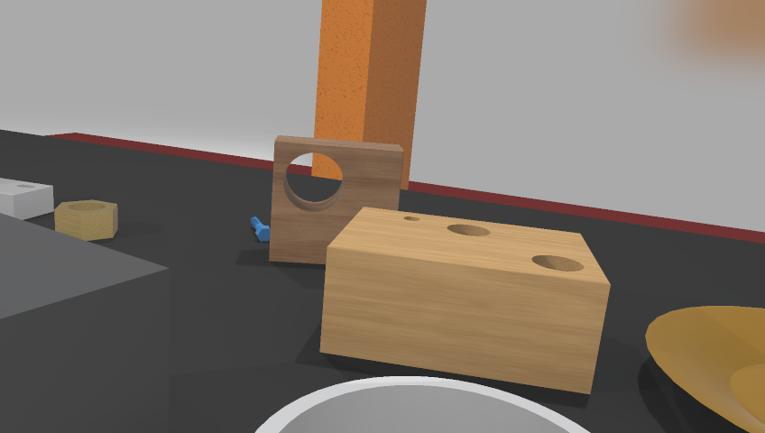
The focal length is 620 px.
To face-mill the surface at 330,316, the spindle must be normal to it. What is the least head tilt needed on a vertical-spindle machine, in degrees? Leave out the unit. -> 90
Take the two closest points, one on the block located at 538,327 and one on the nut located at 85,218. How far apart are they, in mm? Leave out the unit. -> 161
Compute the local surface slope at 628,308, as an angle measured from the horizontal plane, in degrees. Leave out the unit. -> 0
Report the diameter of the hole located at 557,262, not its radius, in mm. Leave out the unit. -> 21
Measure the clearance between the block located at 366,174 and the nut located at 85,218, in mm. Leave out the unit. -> 97
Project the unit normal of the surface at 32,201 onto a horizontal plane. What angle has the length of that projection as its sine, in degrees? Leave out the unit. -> 90
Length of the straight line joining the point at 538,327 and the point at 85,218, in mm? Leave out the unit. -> 270
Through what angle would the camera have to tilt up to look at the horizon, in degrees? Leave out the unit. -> 14
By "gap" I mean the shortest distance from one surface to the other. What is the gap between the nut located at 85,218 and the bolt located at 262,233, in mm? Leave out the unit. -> 84
